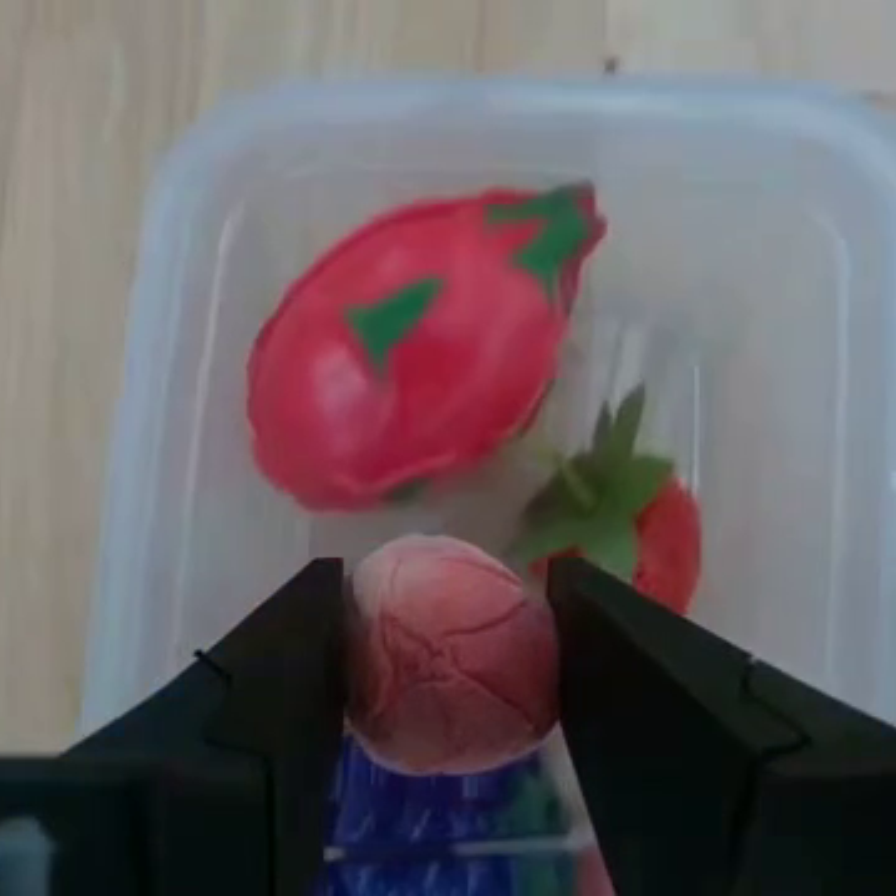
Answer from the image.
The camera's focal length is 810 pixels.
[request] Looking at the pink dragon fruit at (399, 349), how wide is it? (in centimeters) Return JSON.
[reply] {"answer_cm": 6}
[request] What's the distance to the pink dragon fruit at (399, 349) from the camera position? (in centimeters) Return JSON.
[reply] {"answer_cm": 13}
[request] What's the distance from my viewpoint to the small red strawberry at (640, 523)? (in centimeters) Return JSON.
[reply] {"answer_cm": 14}
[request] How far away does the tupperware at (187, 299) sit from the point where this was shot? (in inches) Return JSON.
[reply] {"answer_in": 6}
